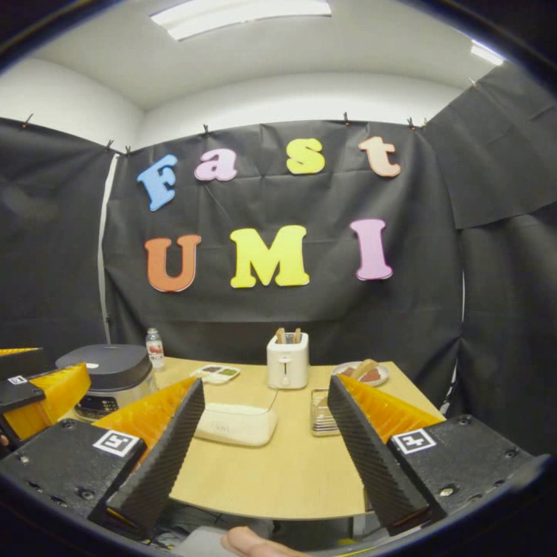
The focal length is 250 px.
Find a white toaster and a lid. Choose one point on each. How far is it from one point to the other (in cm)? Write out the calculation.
White toaster: at (285, 354), depth ≈ 74.6 cm
Lid: at (109, 377), depth ≈ 36.4 cm
Offset in the image plane ≈ 35.8 cm
Depth offset = 74.6 − 36.4 = 38.2 cm
Straight-line distance = √(offset in the image plane² + depth offset²) = √(35.8² + 38.2²) = 52.4 cm
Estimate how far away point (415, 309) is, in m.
0.959
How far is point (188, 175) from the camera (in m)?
1.236
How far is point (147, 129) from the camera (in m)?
1.553
